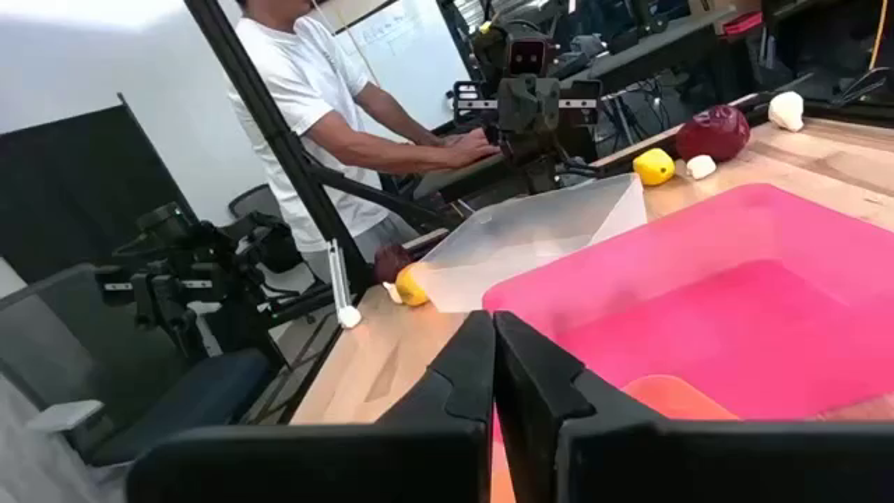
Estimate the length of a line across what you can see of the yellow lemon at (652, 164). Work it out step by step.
Actual span ~ 4.9 cm
Opposite edges: (644, 152), (664, 181)
Span in pixels = sqrt((664 - 644)**2 + (181 - 152)**2) = 35 px
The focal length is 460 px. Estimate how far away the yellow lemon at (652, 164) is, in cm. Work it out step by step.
Depth = focal length * actual span / span in pixels = 460 * 4.9 / 35 = 64.4 cm
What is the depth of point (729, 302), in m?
0.36
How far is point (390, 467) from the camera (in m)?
0.04
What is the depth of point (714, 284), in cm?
39.2
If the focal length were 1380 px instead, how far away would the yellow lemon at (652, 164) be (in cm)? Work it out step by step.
Depth = focal length * actual span / span in pixels = 1380 * 4.9 / 35 = 193.2 cm
